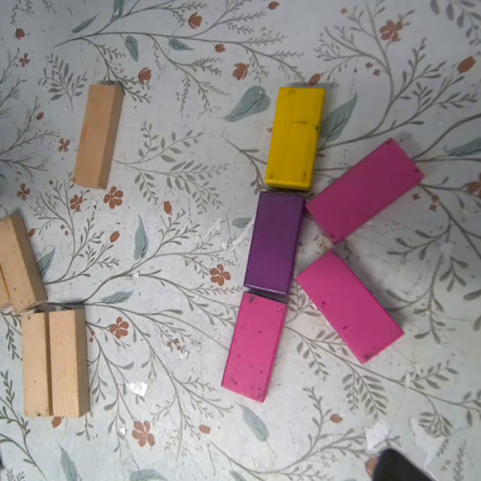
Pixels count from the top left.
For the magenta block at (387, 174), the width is 3.0cm.
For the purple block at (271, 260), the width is 2.8cm.
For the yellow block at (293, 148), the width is 2.8cm.
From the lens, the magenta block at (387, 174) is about 22.2cm away.
